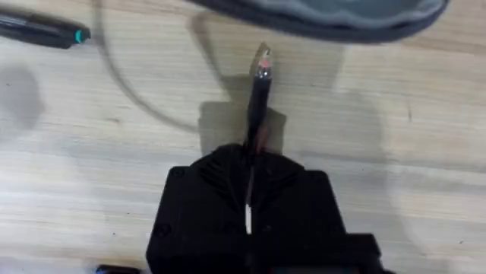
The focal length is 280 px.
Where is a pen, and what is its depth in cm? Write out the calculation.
Position in the image: (27, 27)
Endpoints: (40, 44), (46, 16)
Size in pixels = sqrt((46 - 40)^2 + (44 - 16)^2) = 29 px
Real size ≈ 1.6 cm
Distance from the camera = focal length * real size / size in pixels = 280 * 1.6 / 29 = 15.4 cm
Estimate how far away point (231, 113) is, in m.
0.189
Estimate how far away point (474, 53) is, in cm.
16.1
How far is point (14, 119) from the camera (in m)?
0.196
